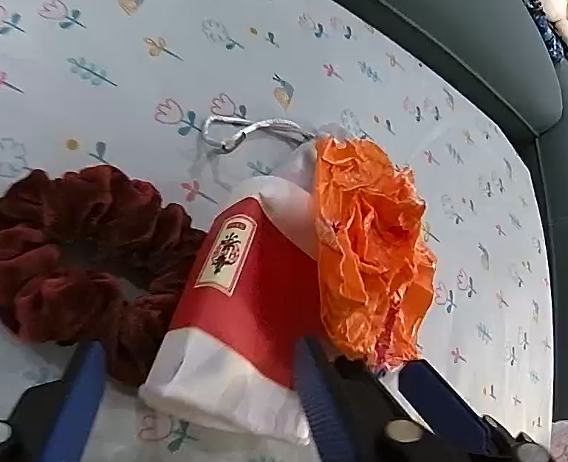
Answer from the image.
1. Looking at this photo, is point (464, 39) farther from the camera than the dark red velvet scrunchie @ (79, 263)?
yes
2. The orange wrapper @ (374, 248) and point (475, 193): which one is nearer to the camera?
the orange wrapper @ (374, 248)
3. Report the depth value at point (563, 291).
about 73.4 centimetres
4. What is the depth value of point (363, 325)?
about 15.2 centimetres
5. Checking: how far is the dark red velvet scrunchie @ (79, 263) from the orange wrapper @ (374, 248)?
about 10.3 centimetres
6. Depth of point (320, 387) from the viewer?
about 10.5 centimetres
